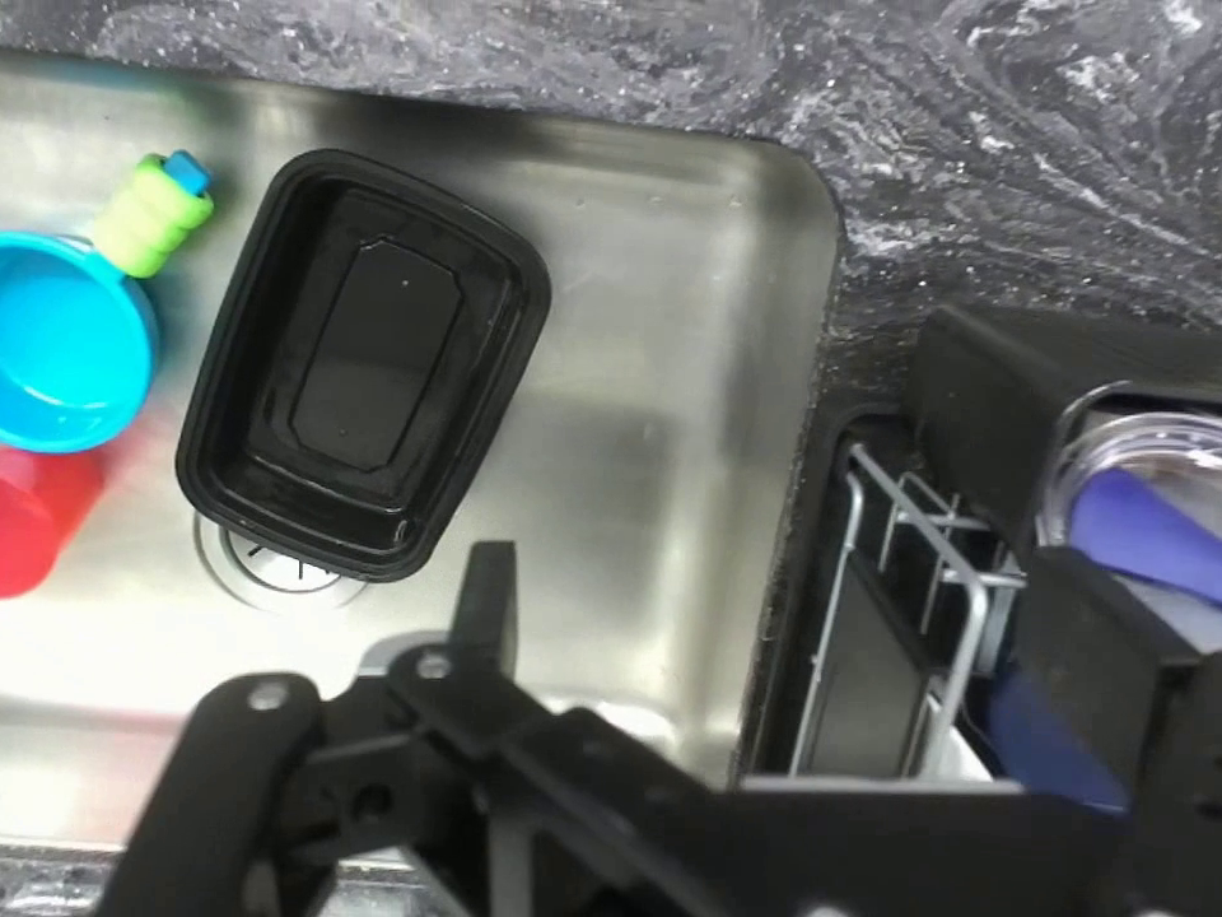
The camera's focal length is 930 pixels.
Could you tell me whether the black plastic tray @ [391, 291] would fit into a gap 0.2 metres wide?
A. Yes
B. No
A.

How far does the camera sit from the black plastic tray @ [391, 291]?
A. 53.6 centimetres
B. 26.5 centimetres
A.

